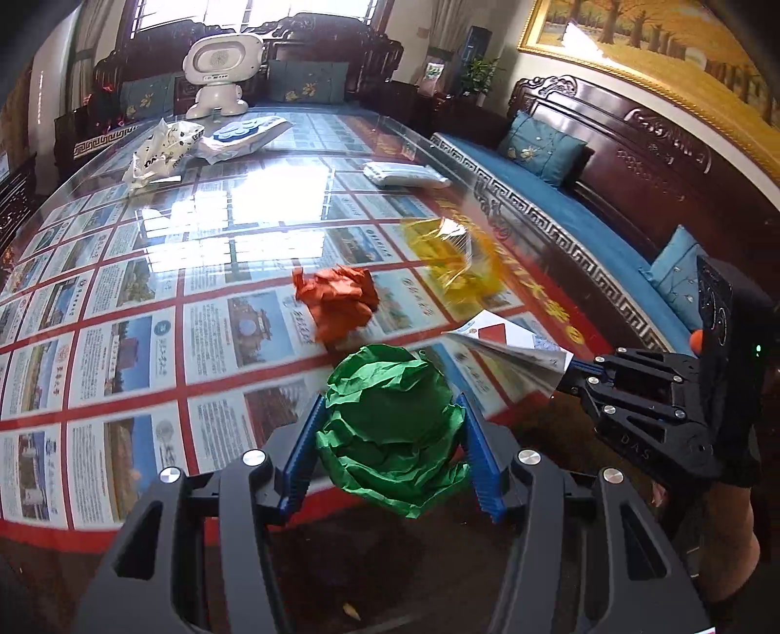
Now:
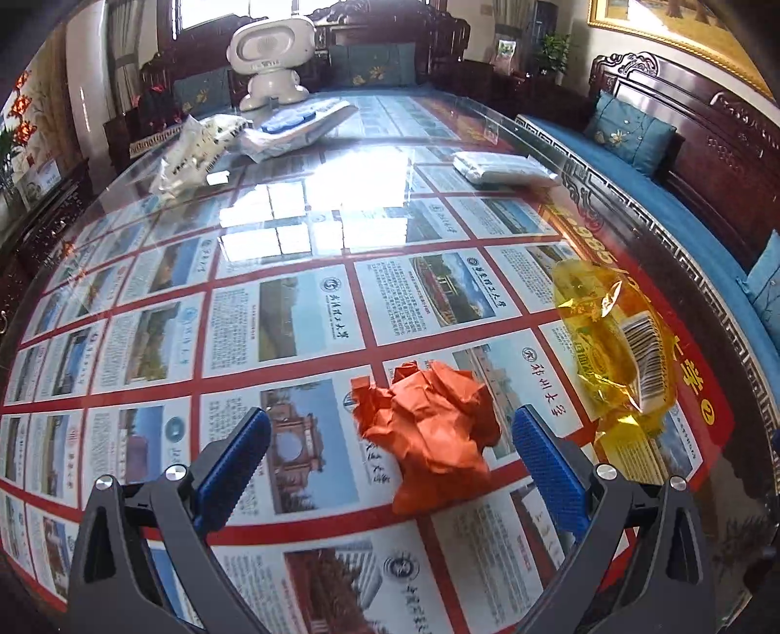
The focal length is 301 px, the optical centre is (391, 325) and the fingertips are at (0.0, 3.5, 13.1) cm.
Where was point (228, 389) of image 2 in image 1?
[205, 299]
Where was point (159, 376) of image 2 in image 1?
[148, 298]
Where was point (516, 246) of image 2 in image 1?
[404, 224]
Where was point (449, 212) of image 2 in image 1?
[356, 203]
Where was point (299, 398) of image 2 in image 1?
[254, 301]
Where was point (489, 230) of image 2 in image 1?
[384, 214]
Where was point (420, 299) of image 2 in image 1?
[332, 250]
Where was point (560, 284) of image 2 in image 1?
[435, 247]
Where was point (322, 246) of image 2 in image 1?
[265, 220]
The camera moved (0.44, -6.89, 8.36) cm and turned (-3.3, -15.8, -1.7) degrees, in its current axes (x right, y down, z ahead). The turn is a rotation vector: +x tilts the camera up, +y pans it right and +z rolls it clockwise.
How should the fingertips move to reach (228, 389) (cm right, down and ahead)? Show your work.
Match in image 1: (205, 299)
Lens distortion: too large to triangulate
Estimated depth ≈ 14.1 cm
Right of the camera ≈ -8.7 cm
Down from the camera ≈ 3.4 cm
From the fingertips = (right, down, depth) − fingertips = (-8.7, 3.4, 14.1) − (0.0, 3.5, 13.1) = (-8.7, -0.1, 1.0) cm
Would closing now pinch that exact spot? no
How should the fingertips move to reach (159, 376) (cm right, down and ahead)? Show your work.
Match in image 1: (148, 298)
Lens distortion: too large to triangulate
Estimated depth ≈ 14.0 cm
Right of the camera ≈ -14.0 cm
Down from the camera ≈ 3.1 cm
From the fingertips = (right, down, depth) − fingertips = (-14.0, 3.1, 14.0) − (0.0, 3.5, 13.1) = (-14.0, -0.4, 0.9) cm
Would closing now pinch that exact spot? no
